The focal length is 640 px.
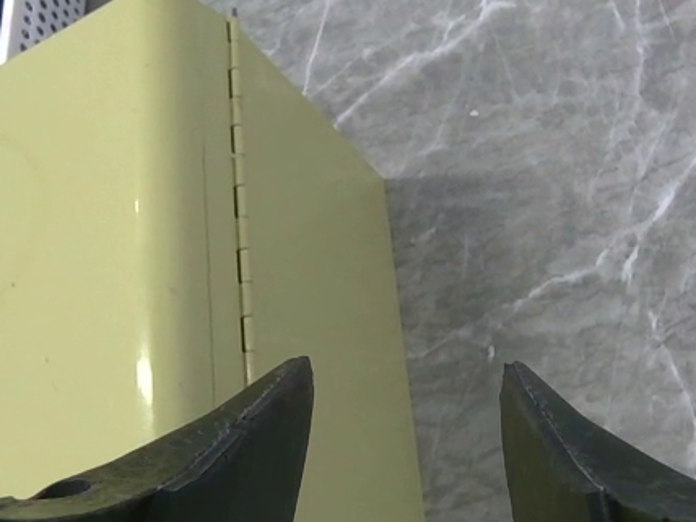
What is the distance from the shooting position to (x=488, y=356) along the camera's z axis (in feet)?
1.186

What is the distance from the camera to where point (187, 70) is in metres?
0.239

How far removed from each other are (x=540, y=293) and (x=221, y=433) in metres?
0.290

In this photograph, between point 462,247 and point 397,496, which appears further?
point 462,247

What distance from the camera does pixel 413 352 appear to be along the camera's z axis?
380 mm

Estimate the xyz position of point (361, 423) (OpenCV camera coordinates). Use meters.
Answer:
(0.007, 0.076, 0.297)

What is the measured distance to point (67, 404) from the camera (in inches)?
8.72

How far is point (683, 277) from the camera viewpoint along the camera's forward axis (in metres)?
0.328

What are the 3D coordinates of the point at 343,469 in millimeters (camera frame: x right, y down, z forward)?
(-1, 88, 267)

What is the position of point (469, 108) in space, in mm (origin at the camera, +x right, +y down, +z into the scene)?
(78, -98, 408)

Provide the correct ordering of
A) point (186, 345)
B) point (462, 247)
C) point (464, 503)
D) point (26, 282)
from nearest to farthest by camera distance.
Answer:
1. point (186, 345)
2. point (26, 282)
3. point (464, 503)
4. point (462, 247)

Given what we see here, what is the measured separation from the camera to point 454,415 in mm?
360

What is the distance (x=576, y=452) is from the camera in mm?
86

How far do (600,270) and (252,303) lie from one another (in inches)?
8.38

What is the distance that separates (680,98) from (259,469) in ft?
1.141

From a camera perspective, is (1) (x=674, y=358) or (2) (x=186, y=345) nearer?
(2) (x=186, y=345)

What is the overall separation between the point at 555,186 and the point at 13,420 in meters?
0.293

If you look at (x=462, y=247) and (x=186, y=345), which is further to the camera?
(x=462, y=247)

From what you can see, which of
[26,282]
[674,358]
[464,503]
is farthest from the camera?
[464,503]

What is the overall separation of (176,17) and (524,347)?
0.784 feet

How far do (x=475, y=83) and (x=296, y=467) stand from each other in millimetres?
331

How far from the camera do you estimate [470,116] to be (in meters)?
0.406

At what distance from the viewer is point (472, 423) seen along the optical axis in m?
0.355
